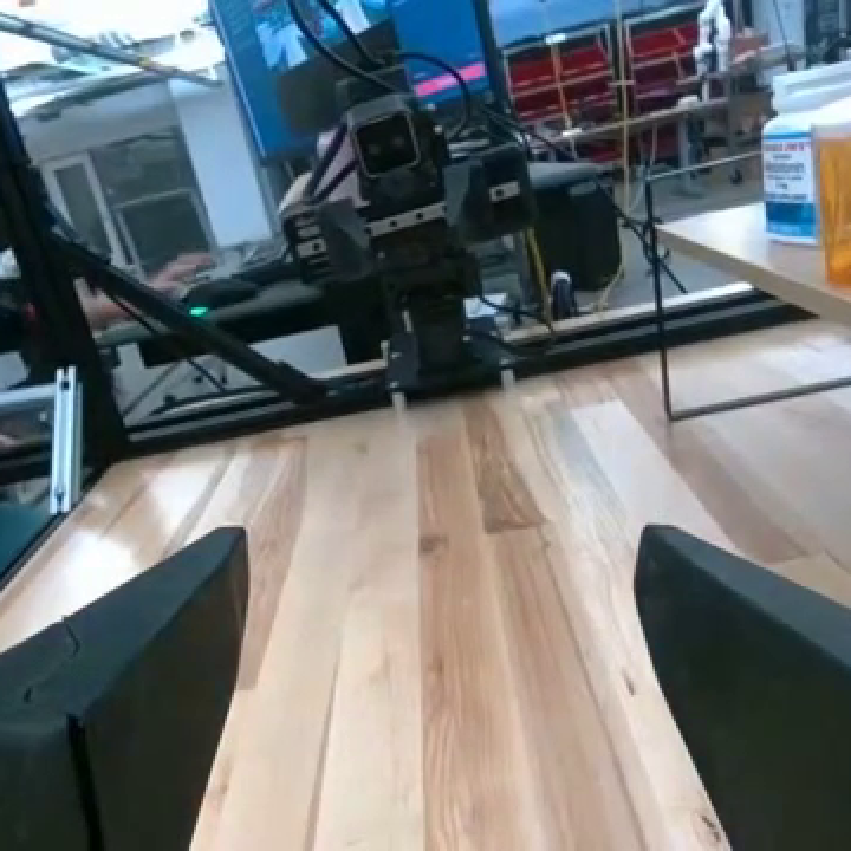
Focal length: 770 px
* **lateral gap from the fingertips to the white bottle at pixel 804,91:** 20.4 cm right
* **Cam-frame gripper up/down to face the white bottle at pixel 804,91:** Up
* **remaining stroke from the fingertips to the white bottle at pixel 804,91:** 32.6 cm
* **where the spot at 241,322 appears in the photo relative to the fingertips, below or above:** Above
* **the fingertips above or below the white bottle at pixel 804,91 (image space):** Below
